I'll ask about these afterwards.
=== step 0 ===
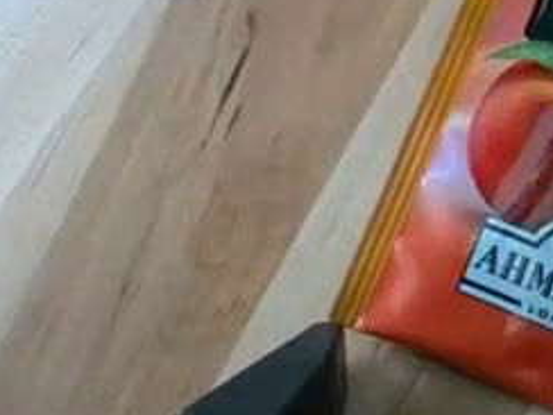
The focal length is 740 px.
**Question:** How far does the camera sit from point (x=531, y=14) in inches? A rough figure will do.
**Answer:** In camera coordinates, point (x=531, y=14) has a depth of 4 inches.

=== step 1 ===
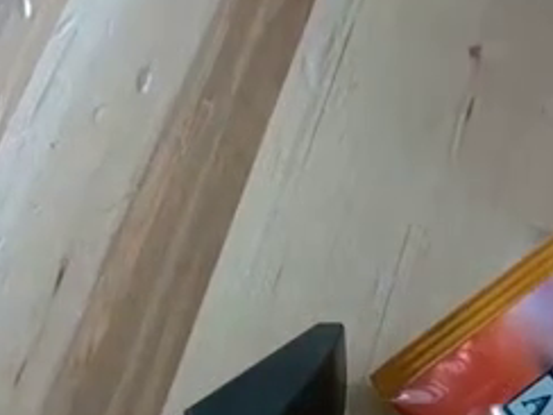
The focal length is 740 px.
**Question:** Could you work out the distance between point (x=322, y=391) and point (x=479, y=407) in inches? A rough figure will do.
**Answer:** Point (x=322, y=391) and point (x=479, y=407) are 1 inch apart.

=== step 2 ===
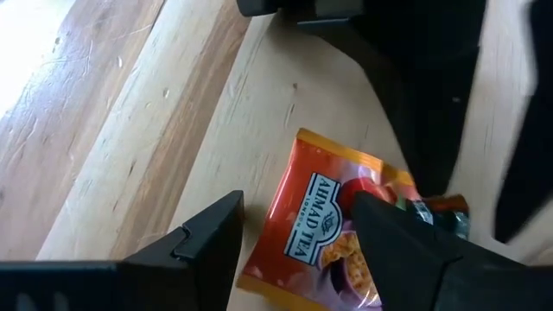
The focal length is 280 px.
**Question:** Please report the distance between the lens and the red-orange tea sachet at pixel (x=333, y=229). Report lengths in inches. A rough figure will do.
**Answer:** The camera is separated from the red-orange tea sachet at pixel (x=333, y=229) by 4 inches.

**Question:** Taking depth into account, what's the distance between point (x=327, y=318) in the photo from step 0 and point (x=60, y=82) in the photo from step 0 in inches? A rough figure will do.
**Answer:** Straight-line distance, point (x=327, y=318) in the photo from step 0 to point (x=60, y=82) in the photo from step 0: 2 inches.

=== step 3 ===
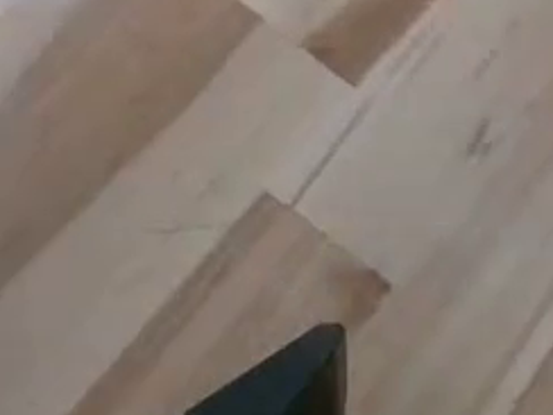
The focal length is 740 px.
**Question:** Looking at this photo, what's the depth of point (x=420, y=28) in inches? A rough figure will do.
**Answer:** The depth of point (x=420, y=28) is 9 inches.

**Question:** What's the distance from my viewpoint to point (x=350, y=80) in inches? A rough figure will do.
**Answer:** The range from the camera to point (x=350, y=80) is 8 inches.

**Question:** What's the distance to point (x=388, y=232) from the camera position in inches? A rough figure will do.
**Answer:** Point (x=388, y=232) has a depth from the camera of 8 inches.

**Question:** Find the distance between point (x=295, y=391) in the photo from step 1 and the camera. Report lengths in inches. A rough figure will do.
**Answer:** The distance between the lens and point (x=295, y=391) in the photo from step 1 is 3 inches.

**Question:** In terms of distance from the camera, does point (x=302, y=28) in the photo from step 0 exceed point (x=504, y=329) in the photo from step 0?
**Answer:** yes

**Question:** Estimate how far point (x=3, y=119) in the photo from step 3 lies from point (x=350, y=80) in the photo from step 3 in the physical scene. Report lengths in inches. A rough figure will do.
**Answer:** The straight-line distance between point (x=350, y=80) in the photo from step 3 and point (x=3, y=119) in the photo from step 3 is 4 inches.

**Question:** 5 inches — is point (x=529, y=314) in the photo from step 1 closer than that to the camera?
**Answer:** yes

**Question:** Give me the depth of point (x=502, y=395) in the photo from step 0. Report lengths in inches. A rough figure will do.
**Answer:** The image puts point (x=502, y=395) in the photo from step 0 at a depth of 4 inches.

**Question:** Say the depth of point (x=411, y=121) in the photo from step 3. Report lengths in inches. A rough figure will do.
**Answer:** The range from the camera to point (x=411, y=121) in the photo from step 3 is 8 inches.

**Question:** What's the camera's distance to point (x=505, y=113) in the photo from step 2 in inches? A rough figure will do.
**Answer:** Looking through the camera, point (x=505, y=113) in the photo from step 2 is about 5 inches away.

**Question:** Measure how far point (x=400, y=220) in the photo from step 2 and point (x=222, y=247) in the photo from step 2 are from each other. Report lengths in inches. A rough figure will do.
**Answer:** Taking depth into account, point (x=400, y=220) in the photo from step 2 and point (x=222, y=247) in the photo from step 2 are 2 inches apart.

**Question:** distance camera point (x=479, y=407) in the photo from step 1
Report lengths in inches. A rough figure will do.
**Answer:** From the look of it, point (x=479, y=407) in the photo from step 1 is 4 inches from the camera.

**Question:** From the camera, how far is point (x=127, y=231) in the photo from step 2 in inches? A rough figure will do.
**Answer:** From the look of it, point (x=127, y=231) in the photo from step 2 is 5 inches from the camera.

